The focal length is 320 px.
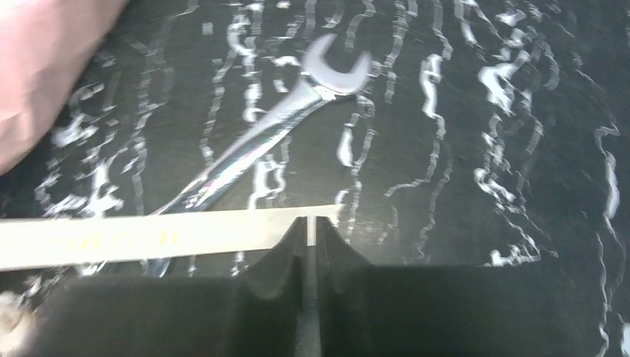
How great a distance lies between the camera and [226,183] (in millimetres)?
206

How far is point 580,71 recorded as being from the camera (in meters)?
0.25

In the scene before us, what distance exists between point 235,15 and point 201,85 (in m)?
0.06

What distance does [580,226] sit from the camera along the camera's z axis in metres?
0.23

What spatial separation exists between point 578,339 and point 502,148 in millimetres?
135

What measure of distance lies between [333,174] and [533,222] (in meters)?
0.14

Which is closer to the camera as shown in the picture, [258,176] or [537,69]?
[258,176]

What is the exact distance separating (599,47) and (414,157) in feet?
0.62

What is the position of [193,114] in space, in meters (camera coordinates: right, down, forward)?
(-0.083, -0.045, 0.218)

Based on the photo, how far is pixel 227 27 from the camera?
234 millimetres

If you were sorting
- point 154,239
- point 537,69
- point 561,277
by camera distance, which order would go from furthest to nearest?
point 537,69 > point 561,277 > point 154,239

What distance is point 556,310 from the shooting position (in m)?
0.21

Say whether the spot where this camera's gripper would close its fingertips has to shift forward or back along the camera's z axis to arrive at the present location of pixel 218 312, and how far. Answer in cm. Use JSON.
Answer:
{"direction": "back", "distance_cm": 11.8}

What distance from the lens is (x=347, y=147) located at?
222 millimetres

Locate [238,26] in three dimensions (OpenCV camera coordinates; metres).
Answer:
(-0.057, -0.114, 0.235)

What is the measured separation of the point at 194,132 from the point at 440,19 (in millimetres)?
207

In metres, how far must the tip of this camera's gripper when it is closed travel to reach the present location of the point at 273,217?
0.06

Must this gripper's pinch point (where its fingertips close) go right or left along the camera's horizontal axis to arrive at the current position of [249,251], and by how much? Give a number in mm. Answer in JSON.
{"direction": "left", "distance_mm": 39}

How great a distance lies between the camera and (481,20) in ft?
0.84

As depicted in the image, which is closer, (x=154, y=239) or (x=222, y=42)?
(x=154, y=239)

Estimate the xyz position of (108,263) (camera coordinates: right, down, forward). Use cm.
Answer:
(-12.4, 4.9, 19.1)

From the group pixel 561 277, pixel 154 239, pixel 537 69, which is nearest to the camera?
pixel 154 239

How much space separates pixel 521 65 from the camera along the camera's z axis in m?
0.25

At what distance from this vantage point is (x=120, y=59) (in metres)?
0.22

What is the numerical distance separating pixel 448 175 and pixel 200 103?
0.18m

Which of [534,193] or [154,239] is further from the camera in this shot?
[534,193]

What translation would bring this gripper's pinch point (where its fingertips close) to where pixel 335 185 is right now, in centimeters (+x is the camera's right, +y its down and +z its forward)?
(1.5, -1.7, 6.7)
